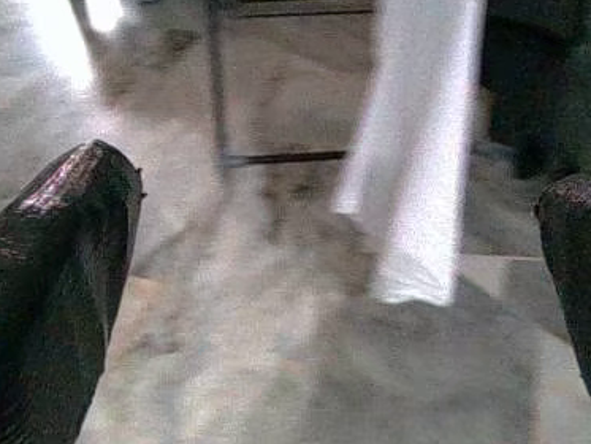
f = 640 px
In camera coordinates, pixel <94, 378> has a depth of 88 millimeters.
Relative to the camera, pixel <119, 191> sits at a depth of 89 millimeters.
Of pixel <190, 210> and pixel <217, 397>, the camera is closer to pixel <217, 397>.
The range from the camera to pixel <141, 316> is 995 millimeters.
Pixel <146, 424> has a depth from the camera of 870 millimeters.
